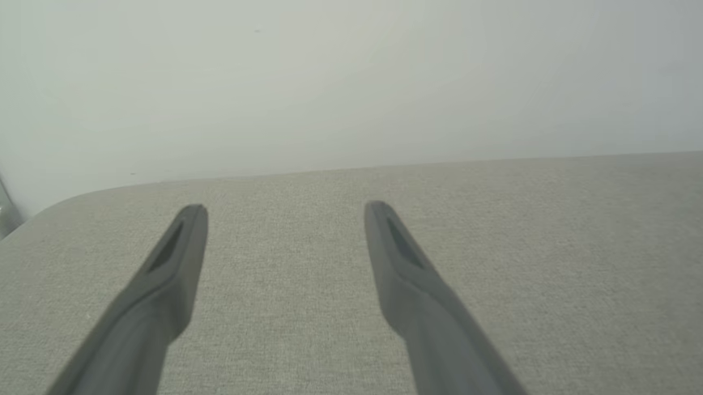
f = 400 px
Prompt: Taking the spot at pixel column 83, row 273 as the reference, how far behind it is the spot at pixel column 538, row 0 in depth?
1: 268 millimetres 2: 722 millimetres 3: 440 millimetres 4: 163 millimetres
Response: 1

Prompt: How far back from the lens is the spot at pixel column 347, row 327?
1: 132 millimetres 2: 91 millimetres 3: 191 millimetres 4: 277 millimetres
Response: 4

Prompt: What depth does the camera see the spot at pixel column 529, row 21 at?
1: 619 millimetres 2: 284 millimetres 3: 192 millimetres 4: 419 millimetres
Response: 1

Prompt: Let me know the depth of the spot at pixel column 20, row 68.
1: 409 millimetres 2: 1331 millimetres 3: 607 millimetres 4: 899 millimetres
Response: 3

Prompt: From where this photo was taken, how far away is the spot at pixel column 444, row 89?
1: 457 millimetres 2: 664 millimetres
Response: 2

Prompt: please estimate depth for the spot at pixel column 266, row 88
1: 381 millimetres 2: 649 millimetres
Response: 2

